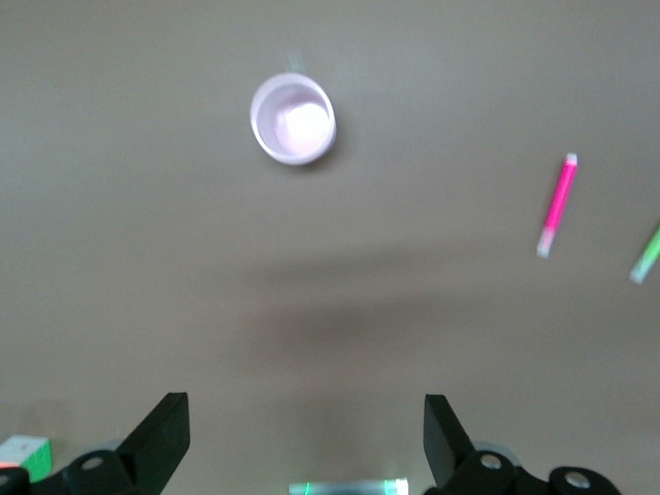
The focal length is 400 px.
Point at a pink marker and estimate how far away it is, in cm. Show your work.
Position in the image: (569, 169)
Opposite edges: (541, 256), (574, 153)
Size in the image = √((574 - 541)² + (256 - 153)²) = 108 px
Physical size ≈ 13.7 cm
Depth = focal length × physical size / size in the image = 400 × 13.7 / 108 = 50.7 cm
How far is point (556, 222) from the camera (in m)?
0.520
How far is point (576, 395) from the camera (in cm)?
59.2
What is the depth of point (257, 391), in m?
0.615
